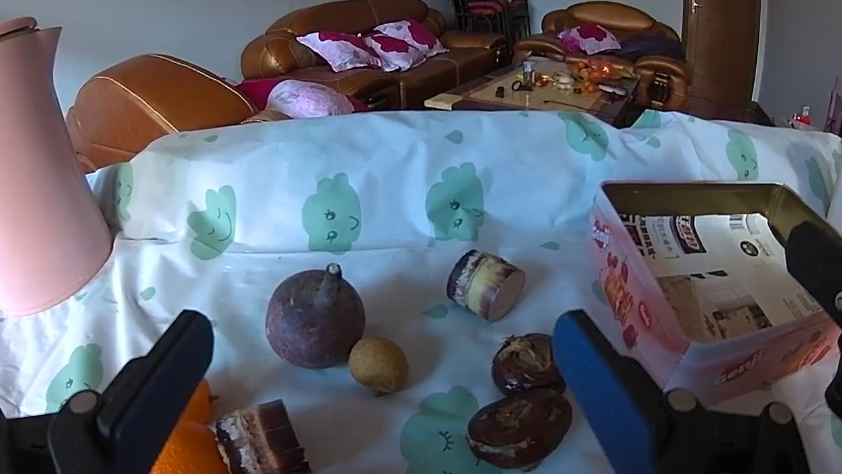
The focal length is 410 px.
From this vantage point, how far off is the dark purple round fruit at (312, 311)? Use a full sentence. Relative to the camera, the dark purple round fruit at (312, 311) sits at a depth of 17.9 centimetres.
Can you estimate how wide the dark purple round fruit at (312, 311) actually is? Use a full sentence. The dark purple round fruit at (312, 311) measures 4.8 centimetres across.
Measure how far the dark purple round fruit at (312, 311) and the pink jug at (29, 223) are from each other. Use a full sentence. distance from the dark purple round fruit at (312, 311) to the pink jug at (29, 223) is roughly 23.8 centimetres
